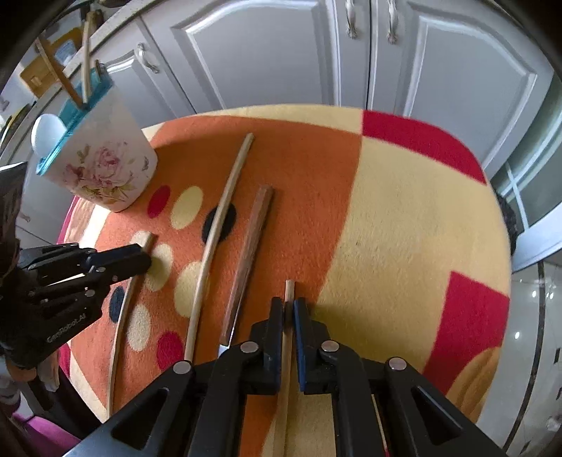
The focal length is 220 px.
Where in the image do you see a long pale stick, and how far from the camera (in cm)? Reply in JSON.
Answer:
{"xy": [211, 246], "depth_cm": 15.1}

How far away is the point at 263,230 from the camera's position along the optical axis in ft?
0.497

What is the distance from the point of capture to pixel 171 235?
0.546 feet

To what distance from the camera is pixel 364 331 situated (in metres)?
0.117

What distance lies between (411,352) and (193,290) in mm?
154

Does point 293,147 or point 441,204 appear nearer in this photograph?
point 441,204

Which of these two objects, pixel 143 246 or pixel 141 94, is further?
pixel 141 94

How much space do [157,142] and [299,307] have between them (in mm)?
269

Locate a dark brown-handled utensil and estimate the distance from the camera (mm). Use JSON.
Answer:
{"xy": [248, 260], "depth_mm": 140}

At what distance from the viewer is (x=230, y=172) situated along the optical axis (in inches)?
6.94

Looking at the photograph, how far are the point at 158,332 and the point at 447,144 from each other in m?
0.308

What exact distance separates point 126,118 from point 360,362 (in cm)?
25.4

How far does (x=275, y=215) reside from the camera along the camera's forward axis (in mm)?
153

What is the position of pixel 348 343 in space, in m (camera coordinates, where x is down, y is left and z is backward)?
(0.056, -0.039, -0.117)

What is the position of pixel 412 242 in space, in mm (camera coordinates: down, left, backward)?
(-5, -87, -128)

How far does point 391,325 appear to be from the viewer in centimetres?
11.5

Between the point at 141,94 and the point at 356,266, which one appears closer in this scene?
the point at 356,266

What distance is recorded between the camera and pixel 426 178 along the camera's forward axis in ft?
0.462

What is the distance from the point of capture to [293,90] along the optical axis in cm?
38.8
